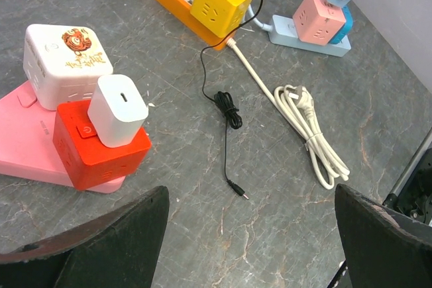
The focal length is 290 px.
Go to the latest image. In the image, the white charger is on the left.
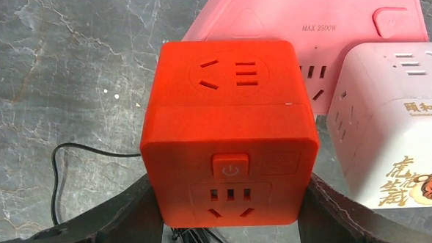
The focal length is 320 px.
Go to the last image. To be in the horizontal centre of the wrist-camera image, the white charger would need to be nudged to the left.
